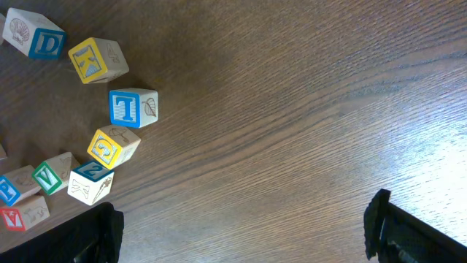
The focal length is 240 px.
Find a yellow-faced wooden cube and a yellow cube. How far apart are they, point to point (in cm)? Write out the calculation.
Yellow-faced wooden cube: pixel (114, 145), depth ≈ 21.8 cm
Yellow cube: pixel (96, 55), depth ≈ 19.9 cm
Offset in the image plane ≈ 7.7 cm
Depth offset = 21.8 − 19.9 = 1.9 cm
Total distance = √(offset in the image plane² + depth offset²) = √(7.7² + 1.9²) = 7.9 cm
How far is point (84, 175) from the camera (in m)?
0.239
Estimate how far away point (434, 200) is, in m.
0.195
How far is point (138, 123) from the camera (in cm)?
20.7
